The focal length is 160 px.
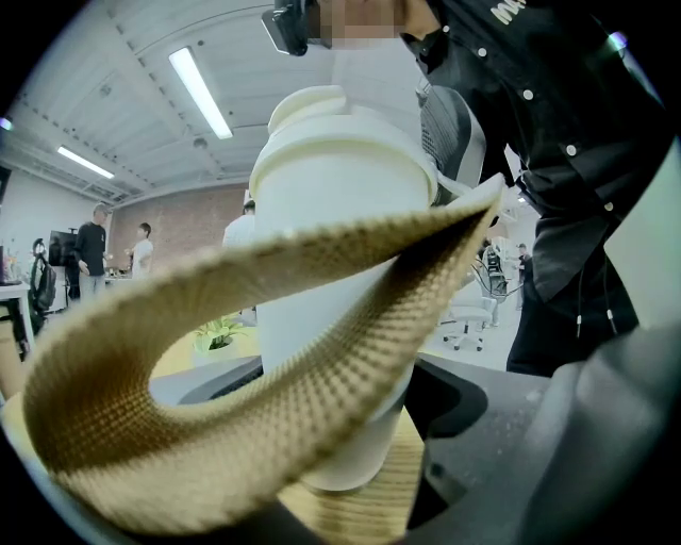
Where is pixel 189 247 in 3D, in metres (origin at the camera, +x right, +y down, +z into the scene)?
(-2.791, -0.476, 2.357)

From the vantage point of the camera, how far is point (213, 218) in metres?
2.44

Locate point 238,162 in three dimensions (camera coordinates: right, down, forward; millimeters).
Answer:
(-1889, -2079, 2390)

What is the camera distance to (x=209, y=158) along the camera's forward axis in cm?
199.7

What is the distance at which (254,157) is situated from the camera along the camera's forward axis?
2.34 meters

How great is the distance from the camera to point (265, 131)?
179.8cm

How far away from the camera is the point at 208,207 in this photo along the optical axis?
2414 mm

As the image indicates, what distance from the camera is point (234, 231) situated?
139.5 centimetres

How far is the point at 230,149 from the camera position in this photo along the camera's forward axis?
2013mm

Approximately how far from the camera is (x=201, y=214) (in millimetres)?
2393
